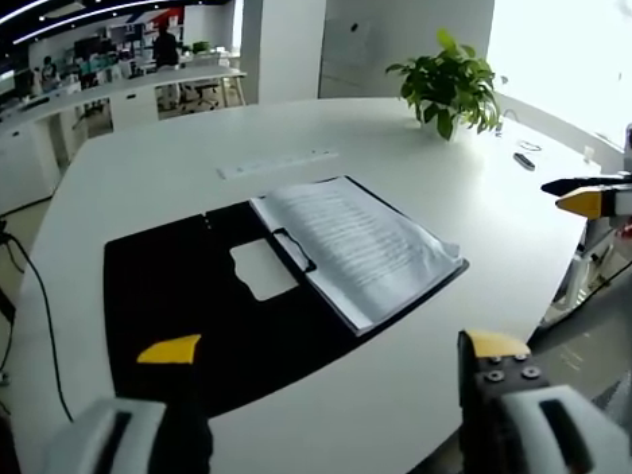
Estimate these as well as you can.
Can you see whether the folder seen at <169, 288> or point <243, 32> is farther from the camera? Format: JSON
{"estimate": "point <243, 32>"}
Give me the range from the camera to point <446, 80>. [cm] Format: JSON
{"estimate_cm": 72.4}
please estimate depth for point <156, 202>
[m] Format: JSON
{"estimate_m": 0.481}
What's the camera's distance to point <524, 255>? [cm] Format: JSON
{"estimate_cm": 40.9}
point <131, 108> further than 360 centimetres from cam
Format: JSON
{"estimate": false}
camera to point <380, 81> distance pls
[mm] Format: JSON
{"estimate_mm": 2903}
